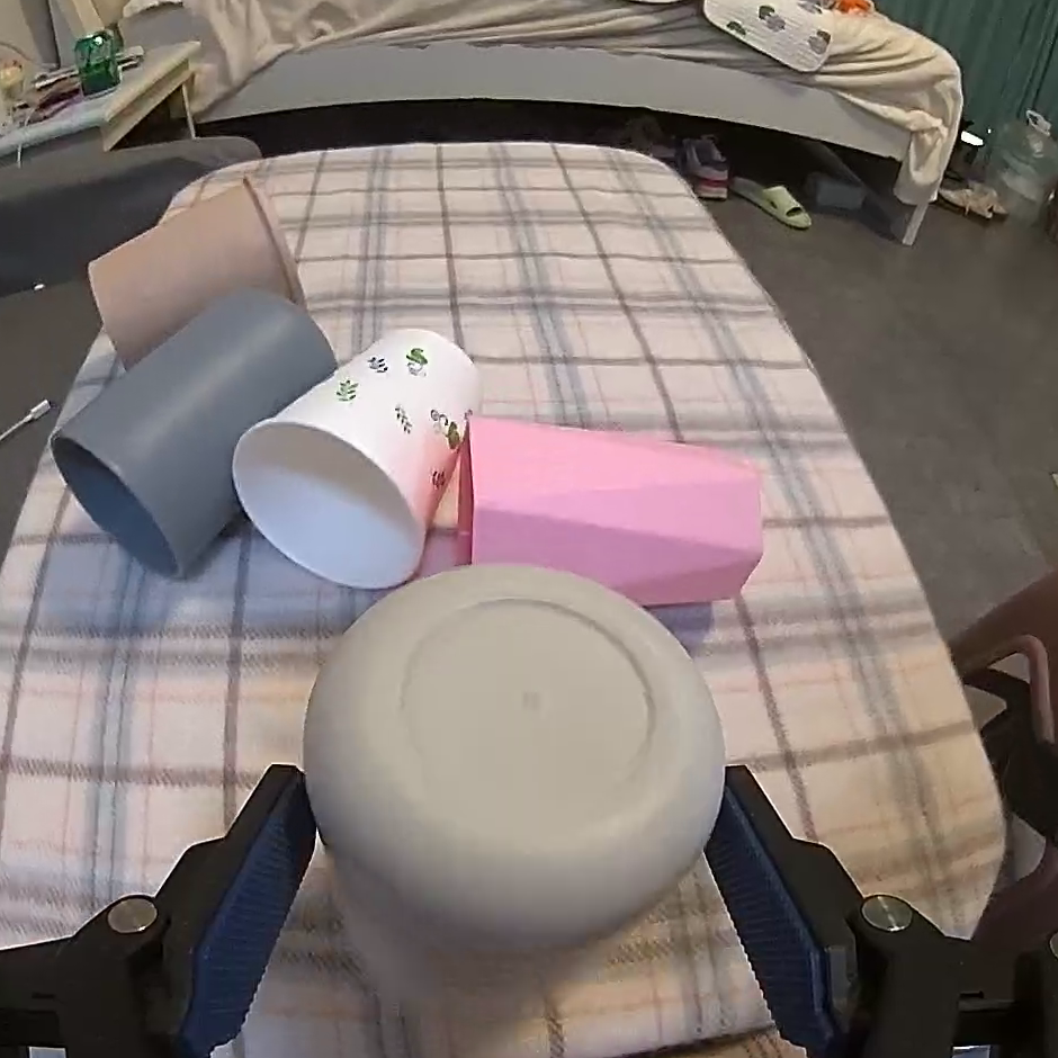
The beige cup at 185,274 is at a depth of 252 mm.
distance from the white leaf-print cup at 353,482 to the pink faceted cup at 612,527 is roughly 81 mm
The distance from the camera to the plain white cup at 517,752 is 99 mm.
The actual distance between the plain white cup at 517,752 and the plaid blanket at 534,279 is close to 332 mm.
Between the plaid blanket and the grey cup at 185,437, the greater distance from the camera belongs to the plaid blanket.
